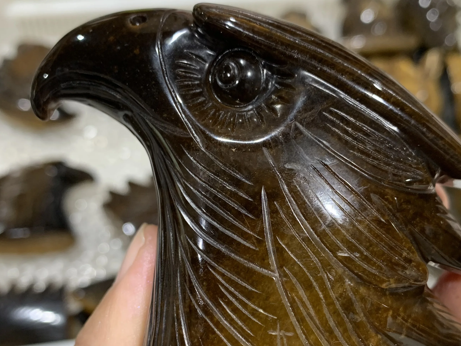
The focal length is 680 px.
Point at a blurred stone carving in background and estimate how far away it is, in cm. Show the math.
Location: (374, 27)
Edges: (342, 2), (411, 52)
Size in pixels = sqrt((411 - 342)**2 + (52 - 2)**2) = 85 px
Real size ~ 4.3 cm
Distance from the camera = focal length * real size / size in pixels = 680 * 4.3 / 85 = 34.4 cm
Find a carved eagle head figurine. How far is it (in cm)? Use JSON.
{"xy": [280, 237], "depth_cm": 15.3}
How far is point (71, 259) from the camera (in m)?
0.308
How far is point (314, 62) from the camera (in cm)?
15.2
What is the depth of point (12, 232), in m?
0.282
